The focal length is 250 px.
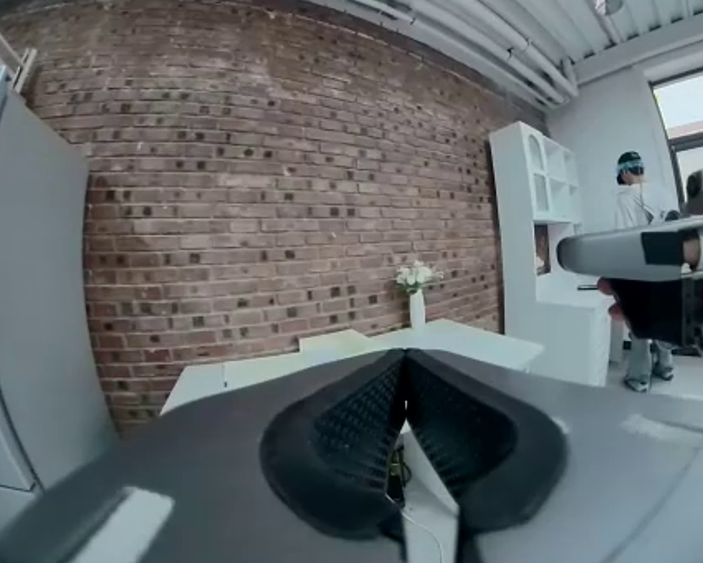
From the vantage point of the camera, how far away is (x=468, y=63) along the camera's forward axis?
1.283 meters

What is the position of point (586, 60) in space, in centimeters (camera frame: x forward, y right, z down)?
(111.3, 220.9, -209.9)

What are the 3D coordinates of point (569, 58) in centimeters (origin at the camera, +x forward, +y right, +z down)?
(119.3, 203.9, -211.7)

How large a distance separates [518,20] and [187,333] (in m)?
2.853

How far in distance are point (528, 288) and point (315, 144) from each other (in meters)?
1.441

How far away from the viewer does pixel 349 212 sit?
1.098 meters

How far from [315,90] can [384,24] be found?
749 millimetres

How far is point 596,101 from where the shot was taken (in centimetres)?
125.7

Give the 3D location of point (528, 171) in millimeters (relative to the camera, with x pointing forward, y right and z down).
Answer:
(1138, 1043, -635)

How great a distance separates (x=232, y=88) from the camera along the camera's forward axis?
841mm

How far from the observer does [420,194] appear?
1235 millimetres

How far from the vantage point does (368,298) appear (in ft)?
3.847

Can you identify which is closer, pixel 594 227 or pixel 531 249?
pixel 531 249

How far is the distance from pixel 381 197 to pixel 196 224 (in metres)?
0.800

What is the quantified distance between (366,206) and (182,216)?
0.760 meters

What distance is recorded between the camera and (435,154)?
124.9 cm

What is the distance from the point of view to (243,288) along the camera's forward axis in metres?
0.973

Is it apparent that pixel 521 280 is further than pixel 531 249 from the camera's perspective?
Yes

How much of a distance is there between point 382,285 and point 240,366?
0.687 meters

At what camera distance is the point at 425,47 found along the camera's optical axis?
1.156 m

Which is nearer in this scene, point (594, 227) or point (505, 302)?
point (505, 302)
